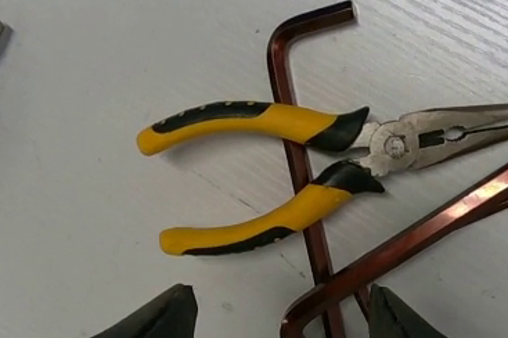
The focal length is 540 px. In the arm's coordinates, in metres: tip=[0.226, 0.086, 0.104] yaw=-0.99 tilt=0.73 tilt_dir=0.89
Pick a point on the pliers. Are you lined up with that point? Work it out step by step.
Pliers: pixel (421, 139)
Going straight down, the gripper lands at: (345, 236)
Gap right in the image ~ 0.032 m
Gap up in the image ~ 0.043 m
Image right, in the arm's axes = (cos(yaw), sin(yaw)) = (cos(-0.99), sin(-0.99)) = (0.549, -0.836)
Image up, in the arm's axes = (-sin(yaw), cos(yaw)) = (0.836, 0.549)
Move = gap right * image right + gap up * image up = 0.032 * (0.549, -0.836) + 0.043 * (0.836, 0.549) = (0.054, -0.003) m
Goal = tip + move = (0.226, 0.086) + (0.054, -0.003) = (0.280, 0.083) m
Length of the move = sqrt(0.054**2 + (-0.003)**2) = 0.054 m
Lined up (within 0.02 m)? 0.054 >= 0.02, so no
